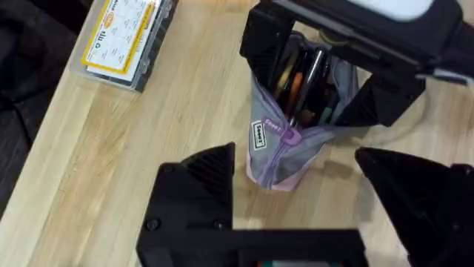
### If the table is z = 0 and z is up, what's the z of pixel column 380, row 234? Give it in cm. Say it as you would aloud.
zero centimetres

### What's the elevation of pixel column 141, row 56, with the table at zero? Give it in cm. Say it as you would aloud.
three centimetres

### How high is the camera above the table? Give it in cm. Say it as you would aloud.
forty centimetres

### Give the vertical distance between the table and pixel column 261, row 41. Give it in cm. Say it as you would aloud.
seventeen centimetres

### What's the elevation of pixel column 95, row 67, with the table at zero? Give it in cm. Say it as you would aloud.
four centimetres

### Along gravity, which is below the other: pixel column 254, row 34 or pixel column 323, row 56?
pixel column 323, row 56

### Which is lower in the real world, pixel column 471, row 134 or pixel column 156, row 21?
pixel column 471, row 134

